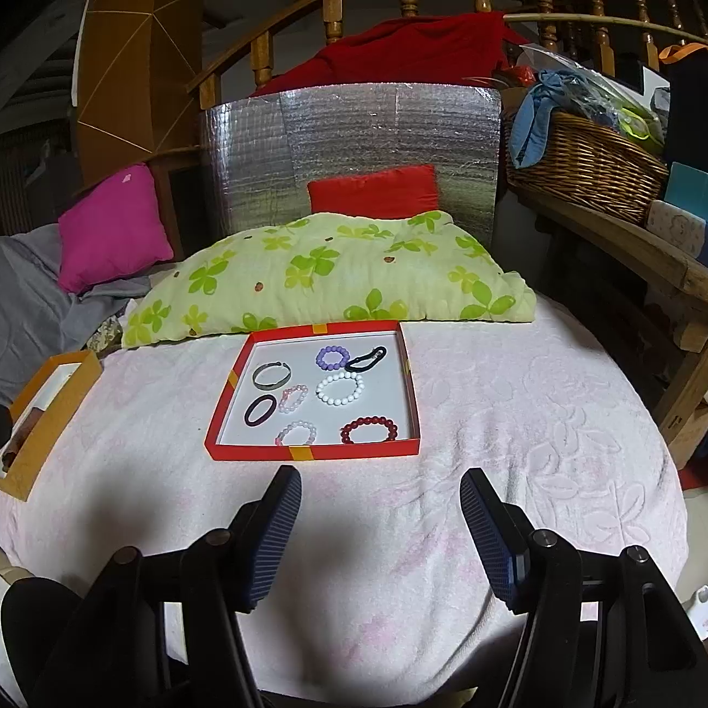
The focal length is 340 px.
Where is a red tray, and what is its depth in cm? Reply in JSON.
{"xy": [312, 452], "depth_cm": 37.9}
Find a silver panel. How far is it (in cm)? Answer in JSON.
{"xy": [351, 142], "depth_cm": 86.6}
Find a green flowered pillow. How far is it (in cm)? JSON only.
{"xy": [329, 284], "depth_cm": 60.0}
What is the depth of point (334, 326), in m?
0.576
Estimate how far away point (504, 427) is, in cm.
42.5
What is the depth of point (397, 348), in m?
0.550
